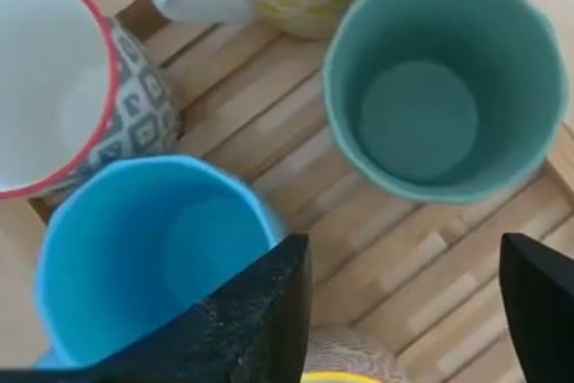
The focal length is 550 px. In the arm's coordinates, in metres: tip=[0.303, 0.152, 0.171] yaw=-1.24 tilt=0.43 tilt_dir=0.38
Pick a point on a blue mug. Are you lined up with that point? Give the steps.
Blue mug: at (147, 258)
Spot straight below the gripper: (390, 220)
Error right in the picture ≈ -0.120 m
Error up in the picture ≈ -0.019 m
Picture right, in the arm's axes = (cos(yaw), sin(yaw)) = (cos(-1.24), sin(-1.24)) = (0.325, -0.946)
Picture up, in the arm's axes = (-sin(yaw), cos(yaw)) = (0.946, 0.325)
Move = error right × picture right + error up × picture up = -0.120 × (0.325, -0.946) + (-0.019) × (0.946, 0.325) = (-0.057, 0.107) m
Goal = tip + move = (0.303, 0.152) + (-0.057, 0.107) = (0.246, 0.259) m
Distance to move = √((-0.057)² + 0.107²) = 0.121 m
Lined up (within 0.02 m)? 0.121 ≥ 0.02, so no
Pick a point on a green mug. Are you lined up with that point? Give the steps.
Green mug: at (441, 81)
Spot straight below the gripper: (390, 220)
Error right in the picture ≈ 0.027 m
Error up in the picture ≈ 0.073 m
Picture right, in the arm's axes = (cos(yaw), sin(yaw)) = (cos(-1.24), sin(-1.24)) = (0.325, -0.946)
Picture up, in the arm's axes = (-sin(yaw), cos(yaw)) = (0.946, 0.325)
Move = error right × picture right + error up × picture up = 0.027 × (0.325, -0.946) + 0.073 × (0.946, 0.325) = (0.078, -0.002) m
Goal = tip + move = (0.303, 0.152) + (0.078, -0.002) = (0.381, 0.150) m
Distance to move = √(0.078² + (-0.002)²) = 0.078 m
Lined up (within 0.02 m)? 0.078 ≥ 0.02, so no
